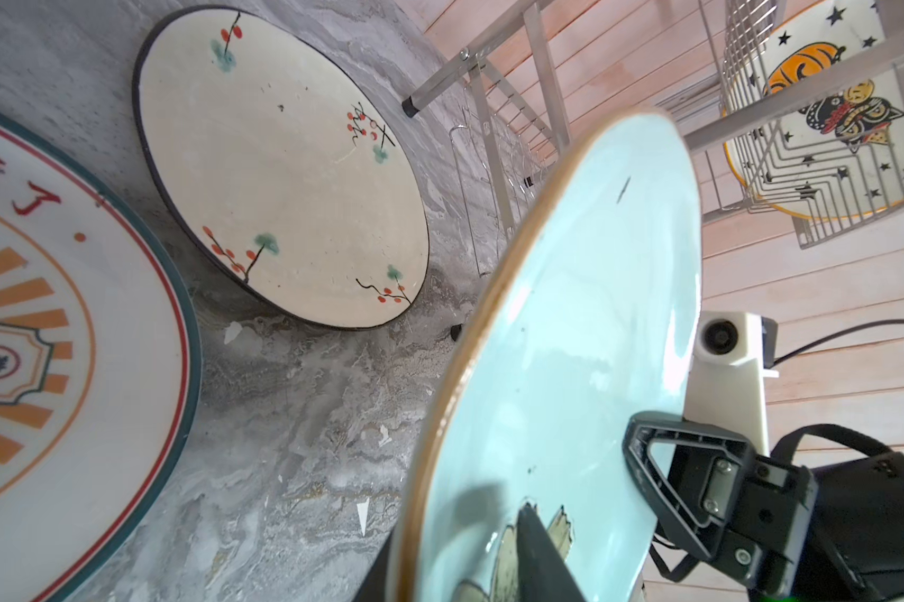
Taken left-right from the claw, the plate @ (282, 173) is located 11.6 cm to the left.
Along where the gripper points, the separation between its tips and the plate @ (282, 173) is 18.5 cm.
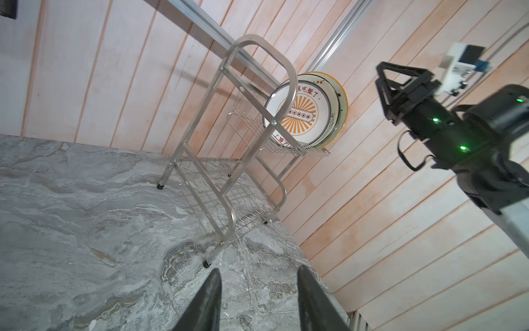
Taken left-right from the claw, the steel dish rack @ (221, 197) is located 7.4 cm to the left.
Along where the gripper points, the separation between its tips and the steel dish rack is 25.9 cm.
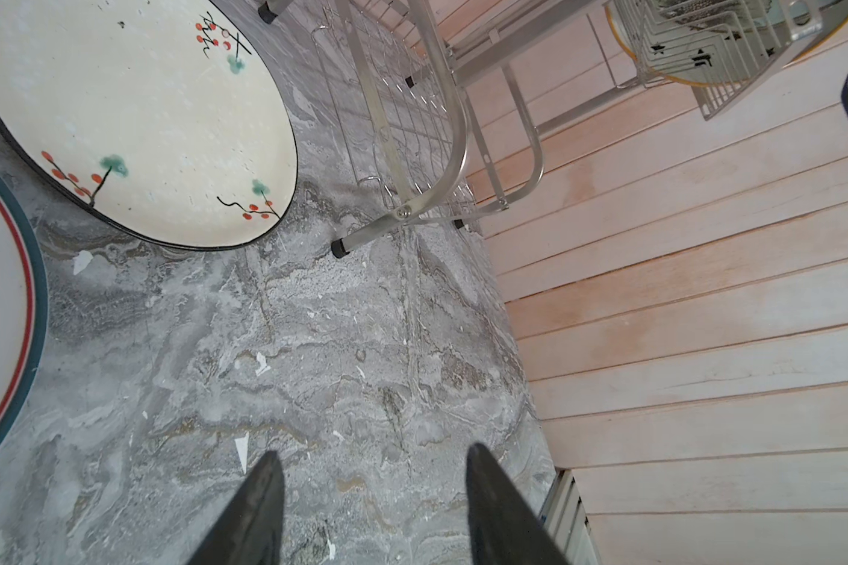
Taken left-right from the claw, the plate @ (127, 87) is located 14.7 cm to the left.
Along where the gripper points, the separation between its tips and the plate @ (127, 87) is 19.9 cm.
